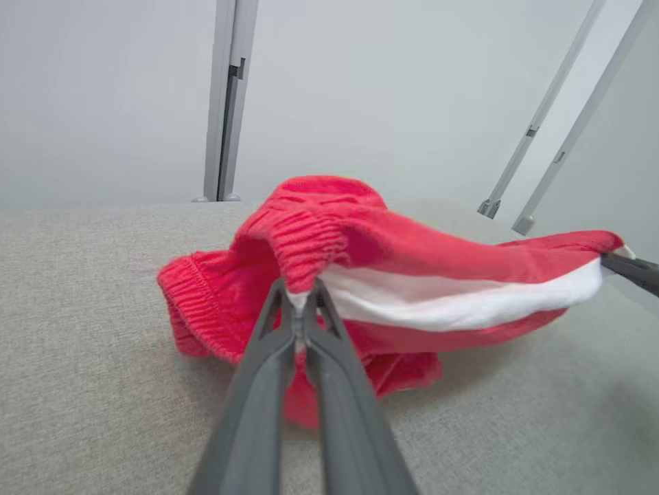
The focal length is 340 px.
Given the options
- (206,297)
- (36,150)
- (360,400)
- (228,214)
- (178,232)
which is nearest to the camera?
(360,400)

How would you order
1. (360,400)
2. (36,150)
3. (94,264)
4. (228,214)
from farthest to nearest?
(36,150) → (228,214) → (94,264) → (360,400)

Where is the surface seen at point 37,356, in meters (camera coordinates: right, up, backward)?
(-0.156, -0.059, -0.168)

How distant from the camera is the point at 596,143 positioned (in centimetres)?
98.7

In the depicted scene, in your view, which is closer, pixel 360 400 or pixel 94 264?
pixel 360 400

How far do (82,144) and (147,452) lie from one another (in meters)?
0.533

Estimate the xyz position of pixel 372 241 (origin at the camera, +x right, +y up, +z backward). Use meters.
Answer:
(0.014, 0.002, -0.110)

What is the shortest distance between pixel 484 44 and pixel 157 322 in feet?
3.181

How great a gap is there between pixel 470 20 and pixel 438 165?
364 mm

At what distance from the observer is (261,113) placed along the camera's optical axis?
0.651 meters

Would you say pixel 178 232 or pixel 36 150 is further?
pixel 36 150

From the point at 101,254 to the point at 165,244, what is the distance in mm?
49

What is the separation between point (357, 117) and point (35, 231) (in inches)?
26.01

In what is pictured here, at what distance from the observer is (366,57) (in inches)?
27.45

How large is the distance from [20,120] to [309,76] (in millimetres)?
485

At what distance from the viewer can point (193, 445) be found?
0.517ft

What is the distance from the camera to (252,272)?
0.464ft

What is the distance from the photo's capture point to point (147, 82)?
50.6 centimetres

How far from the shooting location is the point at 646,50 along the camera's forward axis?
2.861 feet

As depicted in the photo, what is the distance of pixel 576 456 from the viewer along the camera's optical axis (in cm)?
22.7

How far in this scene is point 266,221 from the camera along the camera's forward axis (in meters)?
0.109

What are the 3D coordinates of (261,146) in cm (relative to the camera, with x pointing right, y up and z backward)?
(-13.9, 20.7, -69.0)

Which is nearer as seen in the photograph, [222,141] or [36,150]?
[36,150]
